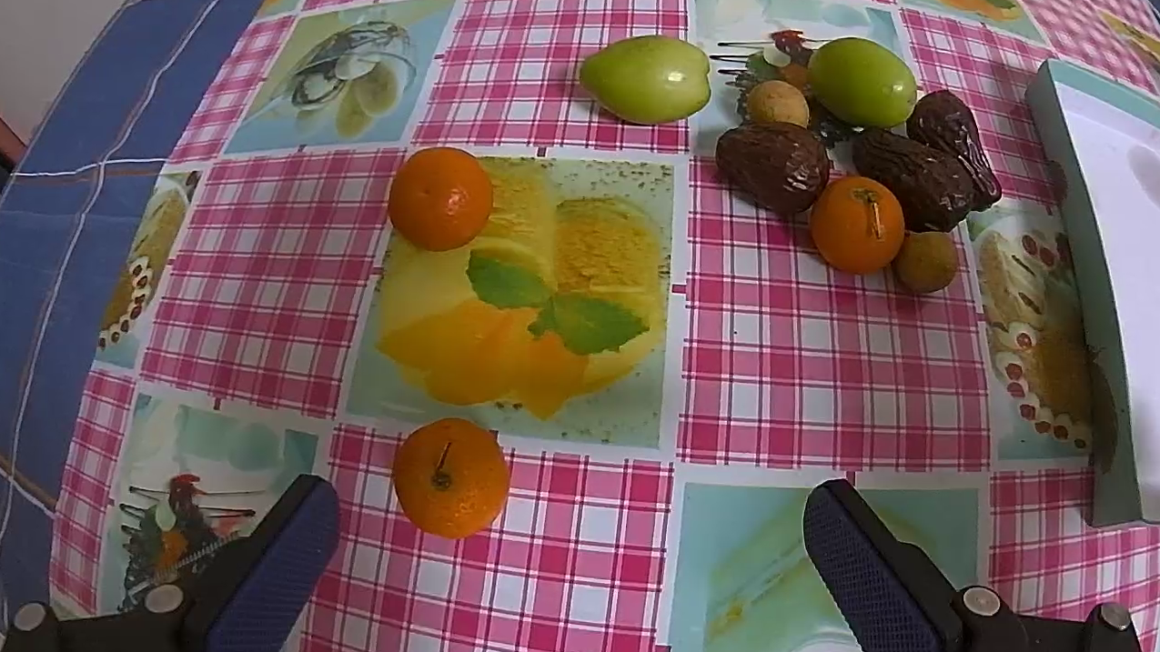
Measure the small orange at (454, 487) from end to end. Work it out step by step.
True size ≈ 3.5 cm
Endpoints: (432, 422), (470, 535)
Size in pixels = √((470 - 432)² + (535 - 422)²) = 119 px
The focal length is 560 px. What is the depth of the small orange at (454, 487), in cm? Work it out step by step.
Depth = focal length × true size / size in pixels = 560 × 3.5 / 119 = 16.5 cm
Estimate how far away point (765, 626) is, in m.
0.15
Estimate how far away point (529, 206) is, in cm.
21.9
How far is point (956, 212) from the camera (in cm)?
17.0
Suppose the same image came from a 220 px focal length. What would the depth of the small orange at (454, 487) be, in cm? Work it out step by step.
Depth = focal length × true size / size in pixels = 220 × 3.5 / 119 = 6.5 cm
